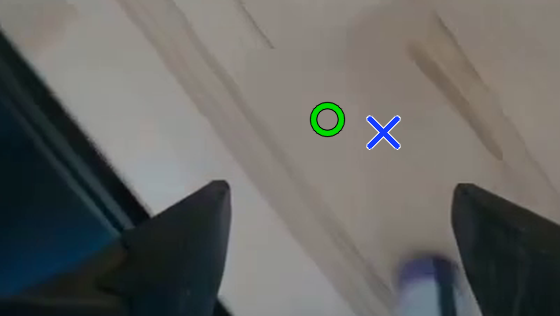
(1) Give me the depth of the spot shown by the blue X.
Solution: Approximately 19.0 cm
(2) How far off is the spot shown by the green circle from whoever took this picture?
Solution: Approximately 19.6 cm
